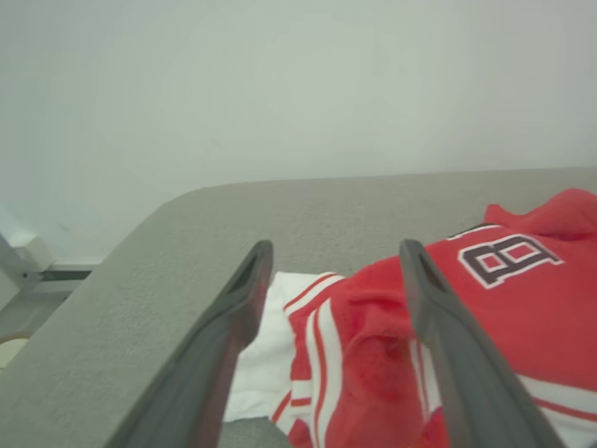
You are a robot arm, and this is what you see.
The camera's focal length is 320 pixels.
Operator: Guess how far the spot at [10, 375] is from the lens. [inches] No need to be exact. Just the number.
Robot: 11
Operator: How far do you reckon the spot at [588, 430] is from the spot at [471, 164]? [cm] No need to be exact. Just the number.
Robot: 54
